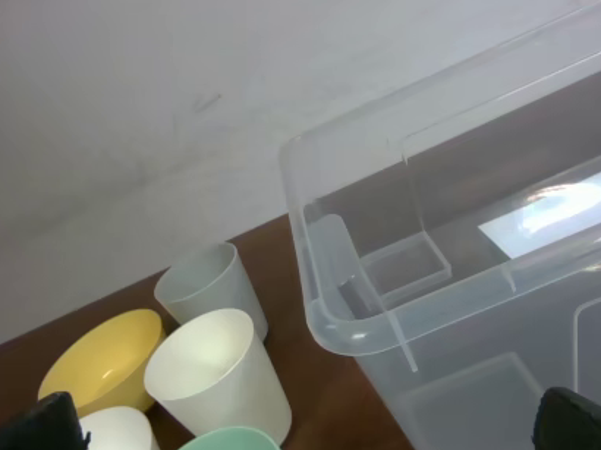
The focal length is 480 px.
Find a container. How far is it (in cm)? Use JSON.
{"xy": [535, 204], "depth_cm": 41.0}
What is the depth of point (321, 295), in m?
0.192
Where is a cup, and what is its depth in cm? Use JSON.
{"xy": [229, 395], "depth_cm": 26.8}
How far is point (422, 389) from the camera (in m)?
0.194
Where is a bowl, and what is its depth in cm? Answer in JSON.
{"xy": [98, 370], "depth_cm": 45.3}
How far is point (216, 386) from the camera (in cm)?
26.2
